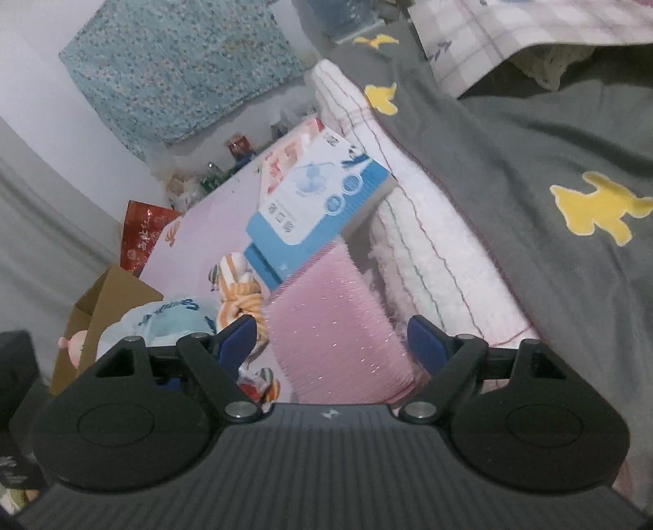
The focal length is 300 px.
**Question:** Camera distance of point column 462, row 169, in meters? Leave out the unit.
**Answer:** 0.246

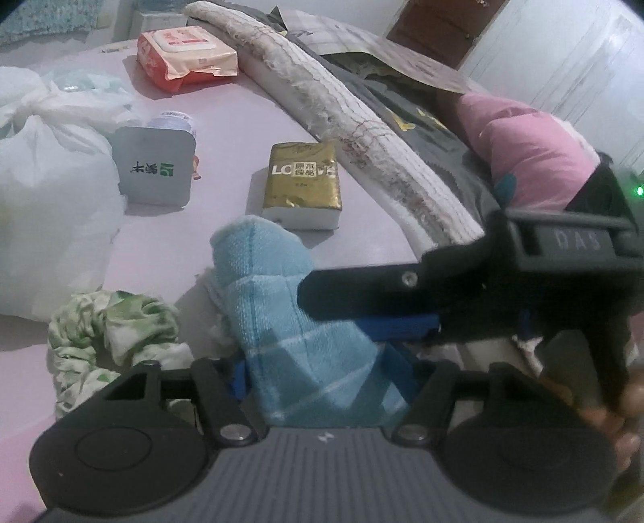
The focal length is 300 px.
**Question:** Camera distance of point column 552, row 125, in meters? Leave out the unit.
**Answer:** 0.353

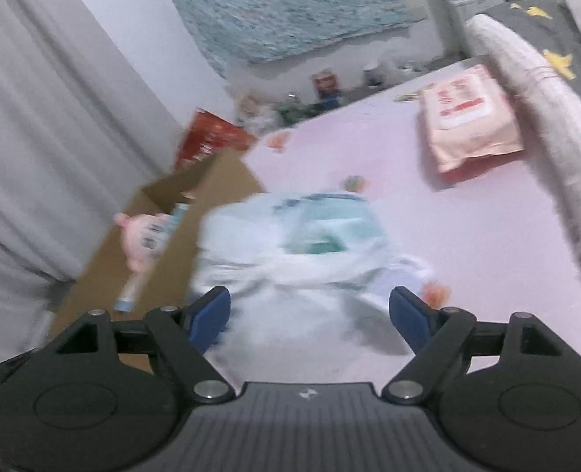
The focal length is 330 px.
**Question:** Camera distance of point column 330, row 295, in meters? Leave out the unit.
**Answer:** 0.283

